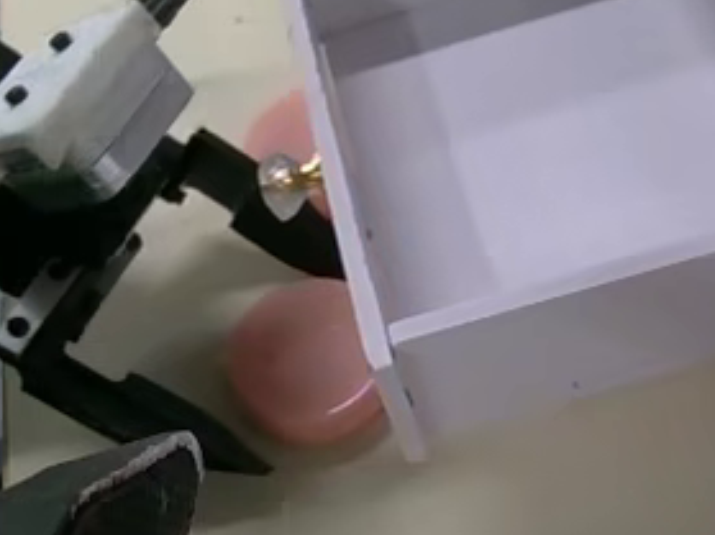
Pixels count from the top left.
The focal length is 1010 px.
[request] Tell me the distance from the viewpoint to the surface at column 175, row 533. A rough figure will do. Say it as you would aloud.
[reply] nine centimetres
[request] The surface at column 383, row 16 is less than 80 centimetres from camera, true? Reply YES or NO.
[reply] YES
[request] is the surface at column 206, row 172 closer than 70 centimetres to the camera
Reply YES or NO.
[reply] YES
[request] what depth is the surface at column 426, row 487 at
A rough figure will do. Say it as you would aloud.
[reply] thirty centimetres
